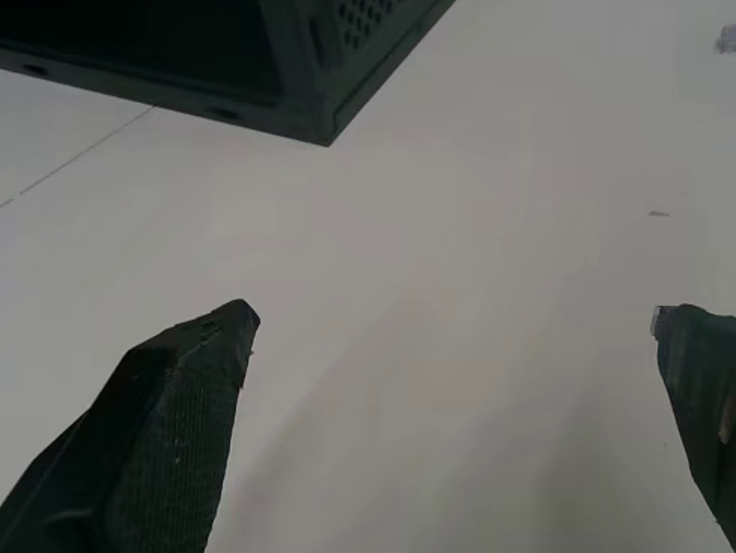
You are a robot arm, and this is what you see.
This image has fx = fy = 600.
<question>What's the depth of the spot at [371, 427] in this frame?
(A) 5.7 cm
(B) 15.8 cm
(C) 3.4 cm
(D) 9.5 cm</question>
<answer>B</answer>
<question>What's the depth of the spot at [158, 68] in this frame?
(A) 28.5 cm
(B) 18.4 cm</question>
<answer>A</answer>
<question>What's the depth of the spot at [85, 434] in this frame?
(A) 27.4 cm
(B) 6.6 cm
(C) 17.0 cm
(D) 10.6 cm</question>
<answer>B</answer>
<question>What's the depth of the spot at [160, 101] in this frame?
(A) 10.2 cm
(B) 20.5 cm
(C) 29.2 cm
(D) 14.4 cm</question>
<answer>C</answer>
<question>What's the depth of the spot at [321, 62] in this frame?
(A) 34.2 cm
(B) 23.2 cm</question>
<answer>B</answer>
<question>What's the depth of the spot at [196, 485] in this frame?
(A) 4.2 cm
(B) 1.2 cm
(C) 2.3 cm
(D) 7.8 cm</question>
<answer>D</answer>
